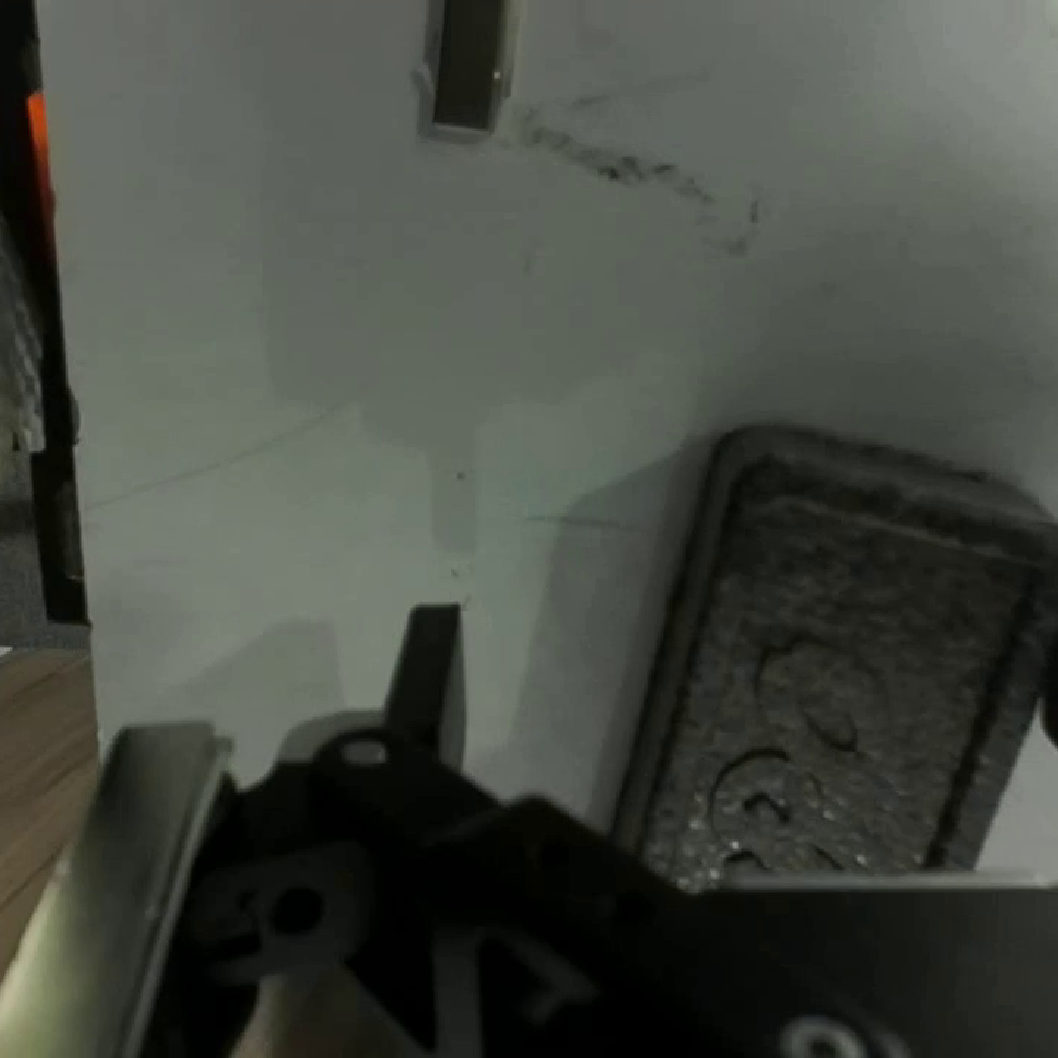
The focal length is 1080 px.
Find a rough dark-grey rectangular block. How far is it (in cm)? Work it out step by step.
Location: (847, 632)
Edge pixels: (664, 630), (1024, 734)
Apparent size = sqrt((1024 - 664)^2 + (734 - 630)^2) = 375 px
Real size ≈ 5.7 cm
Distance = focal length * real size / apparent size = 1080 * 5.7 / 375 = 16.4 cm
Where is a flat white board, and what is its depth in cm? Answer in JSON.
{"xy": [215, 366], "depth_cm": 19.0}
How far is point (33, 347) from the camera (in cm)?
23.5
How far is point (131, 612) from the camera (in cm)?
20.2
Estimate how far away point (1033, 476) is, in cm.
17.4
